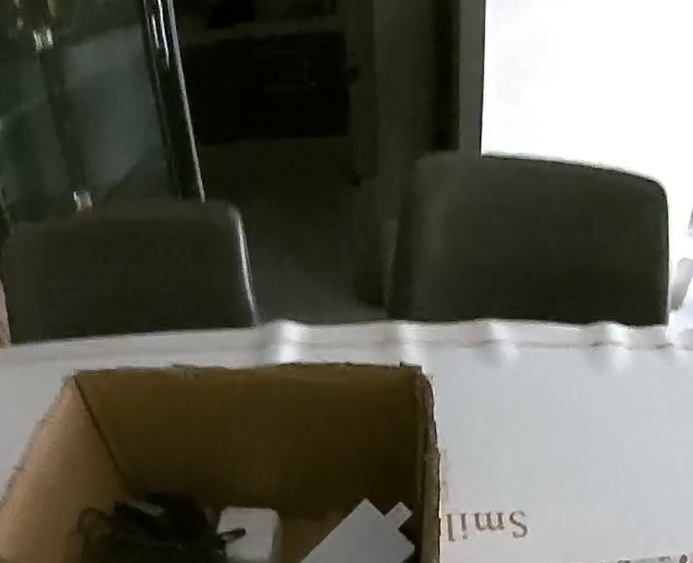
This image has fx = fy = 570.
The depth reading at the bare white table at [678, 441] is 45 centimetres.
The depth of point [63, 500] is 32 centimetres.
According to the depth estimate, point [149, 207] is 68 centimetres from the camera.
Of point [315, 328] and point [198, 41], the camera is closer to point [315, 328].
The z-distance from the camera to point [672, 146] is 129 centimetres.
